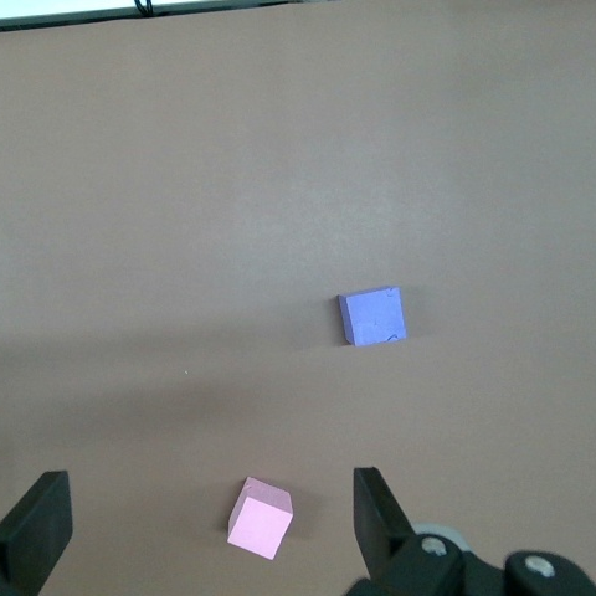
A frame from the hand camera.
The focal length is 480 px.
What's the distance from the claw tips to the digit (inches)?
About 2.7 inches from the digit.
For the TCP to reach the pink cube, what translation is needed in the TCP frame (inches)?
About 1.3 inches right, 9.5 inches down and 14.7 inches forward.
